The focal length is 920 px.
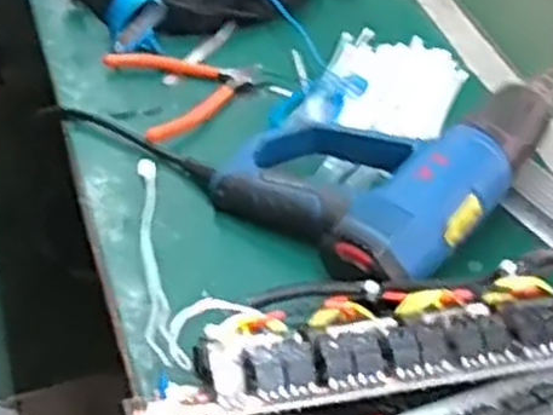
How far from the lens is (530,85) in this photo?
0.762 meters

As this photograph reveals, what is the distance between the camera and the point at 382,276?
2.074 feet

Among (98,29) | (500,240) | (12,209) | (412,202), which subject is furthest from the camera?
(12,209)

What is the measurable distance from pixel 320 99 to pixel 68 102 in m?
0.230

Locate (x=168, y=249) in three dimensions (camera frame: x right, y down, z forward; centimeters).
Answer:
(-8.5, 3.3, 73.3)

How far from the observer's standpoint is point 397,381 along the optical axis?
522 millimetres

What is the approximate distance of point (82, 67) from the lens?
2.961ft

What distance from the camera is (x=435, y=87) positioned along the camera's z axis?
2.878 feet

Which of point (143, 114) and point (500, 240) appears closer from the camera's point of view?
point (500, 240)

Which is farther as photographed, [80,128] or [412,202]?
[80,128]

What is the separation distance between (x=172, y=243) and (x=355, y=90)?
231mm

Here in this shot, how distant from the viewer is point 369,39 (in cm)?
93.1

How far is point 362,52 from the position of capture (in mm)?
913

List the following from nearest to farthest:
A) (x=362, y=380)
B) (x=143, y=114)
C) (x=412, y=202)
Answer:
1. (x=362, y=380)
2. (x=412, y=202)
3. (x=143, y=114)

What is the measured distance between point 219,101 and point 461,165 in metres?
0.254

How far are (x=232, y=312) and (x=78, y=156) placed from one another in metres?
0.281

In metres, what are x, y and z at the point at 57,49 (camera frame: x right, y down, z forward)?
(-0.209, -0.152, 0.888)

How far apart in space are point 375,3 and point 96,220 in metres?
0.426

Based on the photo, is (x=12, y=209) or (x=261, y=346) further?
(x=12, y=209)

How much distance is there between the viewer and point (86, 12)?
3.122ft

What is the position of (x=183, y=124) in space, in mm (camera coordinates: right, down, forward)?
(-83, -75, 825)

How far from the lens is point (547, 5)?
3.700ft

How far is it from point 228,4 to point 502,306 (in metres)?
0.522
